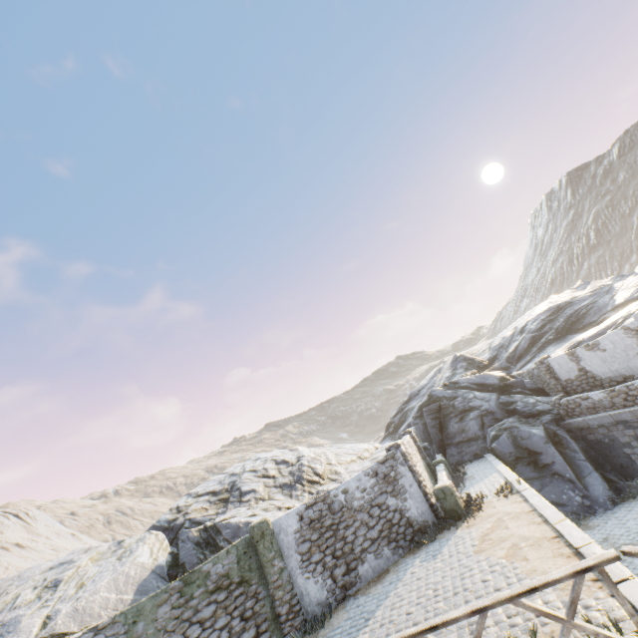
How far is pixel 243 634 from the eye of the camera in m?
9.23

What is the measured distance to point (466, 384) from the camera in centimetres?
2188

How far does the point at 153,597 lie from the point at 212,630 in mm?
1962

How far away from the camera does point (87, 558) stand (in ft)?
42.9

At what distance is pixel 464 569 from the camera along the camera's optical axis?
8273mm

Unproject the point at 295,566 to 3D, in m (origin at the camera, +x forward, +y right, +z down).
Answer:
(10.27, -0.75, 7.98)

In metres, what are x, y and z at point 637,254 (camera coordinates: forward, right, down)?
(74.81, 74.70, -15.08)

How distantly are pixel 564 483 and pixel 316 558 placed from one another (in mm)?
12705

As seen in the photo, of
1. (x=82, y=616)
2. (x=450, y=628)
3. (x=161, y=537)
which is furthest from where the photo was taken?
(x=161, y=537)

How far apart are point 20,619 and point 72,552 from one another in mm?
5098

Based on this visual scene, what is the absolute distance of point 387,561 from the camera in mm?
10883

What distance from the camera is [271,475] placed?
19.9 m

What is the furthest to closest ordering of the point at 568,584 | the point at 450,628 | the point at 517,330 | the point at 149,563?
the point at 517,330, the point at 149,563, the point at 450,628, the point at 568,584

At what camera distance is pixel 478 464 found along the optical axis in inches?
693

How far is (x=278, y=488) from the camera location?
18078 mm

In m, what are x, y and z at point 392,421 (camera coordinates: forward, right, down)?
(32.81, 7.54, 10.51)

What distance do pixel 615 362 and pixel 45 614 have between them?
23719mm

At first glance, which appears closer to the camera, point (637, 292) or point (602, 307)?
point (637, 292)

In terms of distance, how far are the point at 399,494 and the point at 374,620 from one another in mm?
4340

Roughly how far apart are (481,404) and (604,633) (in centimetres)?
1664

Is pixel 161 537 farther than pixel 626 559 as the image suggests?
Yes

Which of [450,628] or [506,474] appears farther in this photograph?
[506,474]

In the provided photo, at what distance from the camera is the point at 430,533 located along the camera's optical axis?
1121cm
